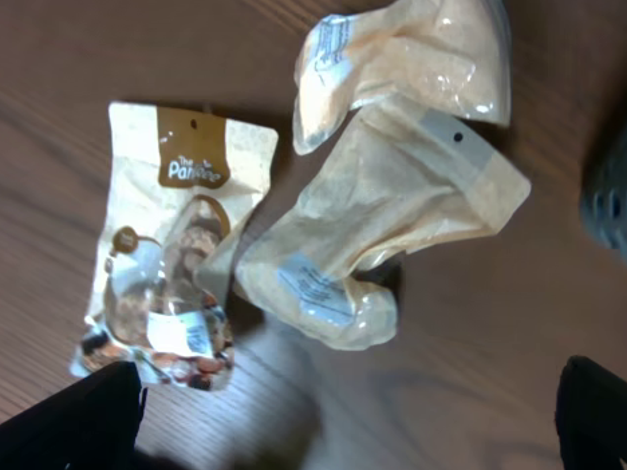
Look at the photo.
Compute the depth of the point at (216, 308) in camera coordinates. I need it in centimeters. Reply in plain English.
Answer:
Around 34.2 cm.
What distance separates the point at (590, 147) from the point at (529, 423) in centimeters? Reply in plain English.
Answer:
About 24.1 cm, straight-line.
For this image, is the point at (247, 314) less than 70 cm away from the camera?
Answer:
Yes
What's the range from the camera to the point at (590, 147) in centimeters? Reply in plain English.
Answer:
Roughly 35.9 cm from the viewpoint.
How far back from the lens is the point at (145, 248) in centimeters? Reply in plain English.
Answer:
Around 37.3 cm.
